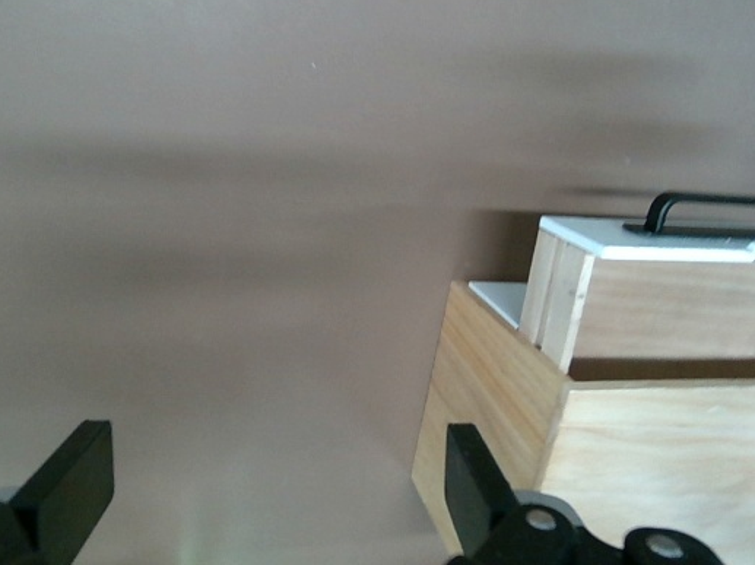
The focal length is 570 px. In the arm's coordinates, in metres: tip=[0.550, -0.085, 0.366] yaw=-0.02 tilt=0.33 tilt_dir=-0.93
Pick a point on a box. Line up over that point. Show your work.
Box: at (494, 427)
Where the gripper would land: (219, 154)
Gap right in the picture ≈ 0.216 m
Gap up in the picture ≈ -0.229 m
Picture right, in the arm's axes = (cos(yaw), sin(yaw)) = (cos(-0.02), sin(-0.02)) = (1.000, -0.020)
Picture up, in the arm's axes = (-sin(yaw), cos(yaw)) = (0.020, 1.000)
Move = gap right × picture right + gap up × picture up = 0.216 × (1.000, -0.020) + (-0.229) × (0.020, 1.000) = (0.211, -0.233) m
Target = tip + move = (0.550, -0.085) + (0.211, -0.233) = (0.761, -0.318) m
Distance to move = √(0.211² + (-0.233)²) = 0.314 m
Lined up before moving (within 0.02 m)? 0.314 ≥ 0.02, so no
